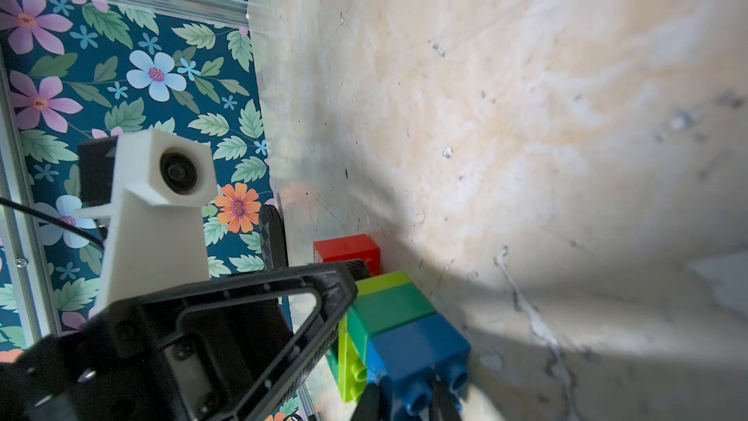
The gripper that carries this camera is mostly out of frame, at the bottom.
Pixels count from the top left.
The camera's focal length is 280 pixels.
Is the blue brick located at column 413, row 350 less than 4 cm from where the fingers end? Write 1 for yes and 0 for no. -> 1
